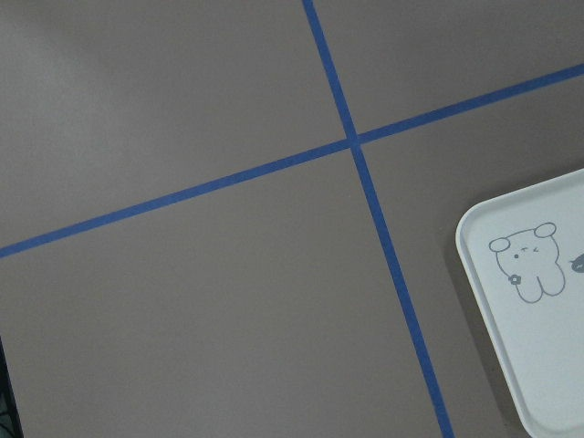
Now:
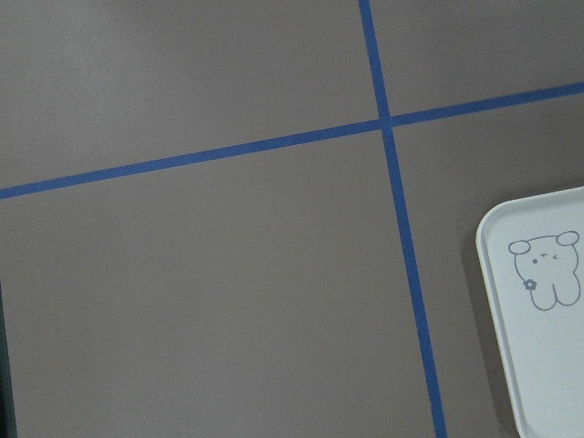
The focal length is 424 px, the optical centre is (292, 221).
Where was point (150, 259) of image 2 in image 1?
[143, 302]
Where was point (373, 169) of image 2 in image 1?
[348, 186]
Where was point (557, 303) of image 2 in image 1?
[543, 294]
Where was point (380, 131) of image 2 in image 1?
[349, 150]
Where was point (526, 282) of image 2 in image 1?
[510, 277]
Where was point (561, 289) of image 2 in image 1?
[546, 280]
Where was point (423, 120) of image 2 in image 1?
[390, 133]
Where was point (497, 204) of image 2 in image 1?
[472, 206]
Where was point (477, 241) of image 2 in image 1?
[457, 244]
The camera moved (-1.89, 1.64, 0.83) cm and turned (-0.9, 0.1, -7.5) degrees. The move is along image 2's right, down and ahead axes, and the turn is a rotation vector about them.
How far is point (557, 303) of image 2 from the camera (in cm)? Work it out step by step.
In image 1: (543, 294)
Lens distortion: small
Corrected for the turn = (543, 294) rotated by (0.9, -0.1, 7.5) degrees = (530, 319)
Shift in x = 530 - 557 = -27 px
Pixels from centre = 530 - 292 = 238 px
Depth = (focal length * move right - pixels from centre * move ahead) / shift = (424 * (-1.89) - 238 * 0.83) / (-27) = (-801.36 - 197.54) / (-27) = -998.9 / (-27) = 37.0 cm
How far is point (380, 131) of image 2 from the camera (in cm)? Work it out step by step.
In image 1: (349, 150)
Lens distortion: small
Corrected for the turn = (349, 150) rotated by (0.9, -0.1, 7.5) degrees = (358, 151)
Shift in x = 358 - 380 = -22 px
Pixels from centre = 358 - 292 = 66 px
Depth = (focal length * move right - pixels from centre * move ahead) / shift = (424 * (-1.89) - 66 * 0.83) / (-22) = (-801.36 - 54.78) / (-22) = -856.14 / (-22) = 38.9 cm
